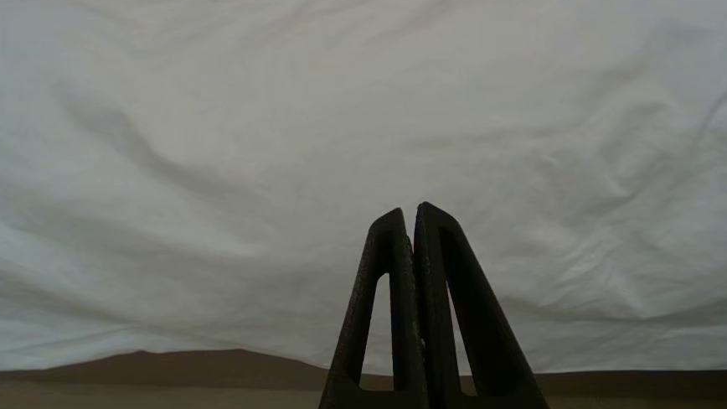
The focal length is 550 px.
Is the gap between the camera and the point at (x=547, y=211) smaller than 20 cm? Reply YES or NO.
NO

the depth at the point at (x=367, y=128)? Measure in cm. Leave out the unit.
32.5

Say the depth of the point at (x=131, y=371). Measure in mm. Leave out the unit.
828

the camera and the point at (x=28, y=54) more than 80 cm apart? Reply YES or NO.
NO

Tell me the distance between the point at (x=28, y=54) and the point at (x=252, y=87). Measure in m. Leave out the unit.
0.154

